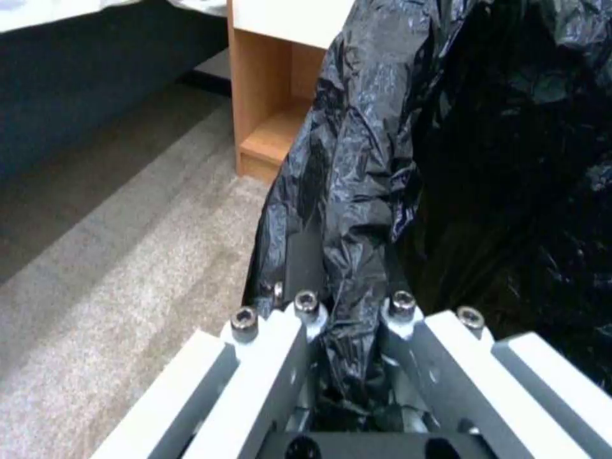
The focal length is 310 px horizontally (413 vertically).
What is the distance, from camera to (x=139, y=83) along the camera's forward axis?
598mm

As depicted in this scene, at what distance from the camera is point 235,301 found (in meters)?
0.565

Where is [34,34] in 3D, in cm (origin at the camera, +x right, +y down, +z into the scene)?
(-36.2, -19.3, 41.0)

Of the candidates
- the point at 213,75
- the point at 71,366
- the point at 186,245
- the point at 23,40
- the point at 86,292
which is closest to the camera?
the point at 23,40

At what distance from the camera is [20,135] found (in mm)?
426

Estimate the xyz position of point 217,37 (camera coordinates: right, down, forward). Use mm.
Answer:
(-223, -361, 781)

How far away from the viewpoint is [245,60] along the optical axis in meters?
0.713

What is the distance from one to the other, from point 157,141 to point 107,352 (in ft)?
1.764

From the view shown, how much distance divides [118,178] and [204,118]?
32.0 cm

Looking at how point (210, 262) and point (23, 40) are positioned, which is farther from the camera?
point (210, 262)

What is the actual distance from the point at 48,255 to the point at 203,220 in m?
0.294

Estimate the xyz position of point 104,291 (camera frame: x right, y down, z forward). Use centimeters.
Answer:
(-36.4, 8.6, 55.8)

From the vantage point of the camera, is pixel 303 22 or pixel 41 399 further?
pixel 303 22

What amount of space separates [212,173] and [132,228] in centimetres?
22.3

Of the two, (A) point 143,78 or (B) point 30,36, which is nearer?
(B) point 30,36

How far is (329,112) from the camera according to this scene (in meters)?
0.144

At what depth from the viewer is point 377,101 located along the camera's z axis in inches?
5.05

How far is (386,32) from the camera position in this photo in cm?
14.2

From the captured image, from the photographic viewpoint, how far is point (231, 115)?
1.023 m

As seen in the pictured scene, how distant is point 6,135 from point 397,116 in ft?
1.721

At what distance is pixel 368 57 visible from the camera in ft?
0.452

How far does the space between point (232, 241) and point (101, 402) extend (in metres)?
0.310

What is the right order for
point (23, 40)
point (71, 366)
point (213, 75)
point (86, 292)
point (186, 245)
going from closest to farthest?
point (23, 40)
point (71, 366)
point (86, 292)
point (186, 245)
point (213, 75)
